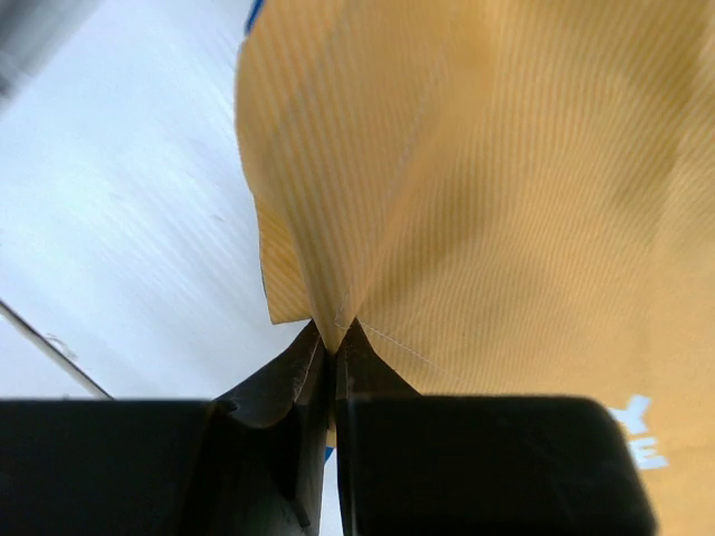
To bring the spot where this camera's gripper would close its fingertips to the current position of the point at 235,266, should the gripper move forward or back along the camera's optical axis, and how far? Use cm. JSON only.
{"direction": "forward", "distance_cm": 4.8}

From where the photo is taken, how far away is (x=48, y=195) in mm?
194

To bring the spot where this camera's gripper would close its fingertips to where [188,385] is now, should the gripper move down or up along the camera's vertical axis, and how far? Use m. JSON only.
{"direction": "down", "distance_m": 0.044}

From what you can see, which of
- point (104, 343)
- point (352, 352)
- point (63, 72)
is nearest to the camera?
point (352, 352)

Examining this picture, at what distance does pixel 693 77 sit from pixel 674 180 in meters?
0.035

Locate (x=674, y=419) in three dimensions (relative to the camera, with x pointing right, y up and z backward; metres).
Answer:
(0.162, -0.073, -0.218)

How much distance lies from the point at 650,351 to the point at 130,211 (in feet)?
0.800

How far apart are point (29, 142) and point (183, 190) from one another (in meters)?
0.070

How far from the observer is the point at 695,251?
17.1 centimetres

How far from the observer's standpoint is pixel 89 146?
0.591 feet

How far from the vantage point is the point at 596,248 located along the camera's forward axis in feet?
0.575

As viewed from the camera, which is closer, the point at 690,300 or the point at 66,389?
the point at 690,300

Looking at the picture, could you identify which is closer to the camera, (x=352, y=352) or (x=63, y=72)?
(x=352, y=352)

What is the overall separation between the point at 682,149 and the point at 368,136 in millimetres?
112

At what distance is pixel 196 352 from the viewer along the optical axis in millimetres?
225

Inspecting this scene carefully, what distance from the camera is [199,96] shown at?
0.164 meters

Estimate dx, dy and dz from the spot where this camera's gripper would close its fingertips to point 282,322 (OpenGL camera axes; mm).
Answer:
(-28, -6, -59)

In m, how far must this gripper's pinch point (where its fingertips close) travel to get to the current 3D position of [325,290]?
0.012

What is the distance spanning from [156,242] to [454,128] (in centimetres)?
13.7

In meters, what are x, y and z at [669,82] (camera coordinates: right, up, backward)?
(0.105, 0.064, -0.143)

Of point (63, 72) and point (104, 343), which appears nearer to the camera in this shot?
point (63, 72)

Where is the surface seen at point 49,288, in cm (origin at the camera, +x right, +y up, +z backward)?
(-15.4, -0.7, -21.9)

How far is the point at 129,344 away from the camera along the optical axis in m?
0.229

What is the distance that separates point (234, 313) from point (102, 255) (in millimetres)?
67

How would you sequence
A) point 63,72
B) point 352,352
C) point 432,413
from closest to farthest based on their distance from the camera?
point 432,413 < point 352,352 < point 63,72

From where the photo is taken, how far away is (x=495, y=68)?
148mm

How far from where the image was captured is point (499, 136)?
0.516ft
